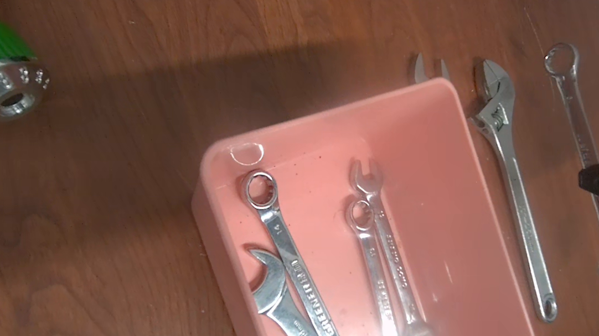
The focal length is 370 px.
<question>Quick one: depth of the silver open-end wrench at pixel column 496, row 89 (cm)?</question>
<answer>36.6 centimeters</answer>
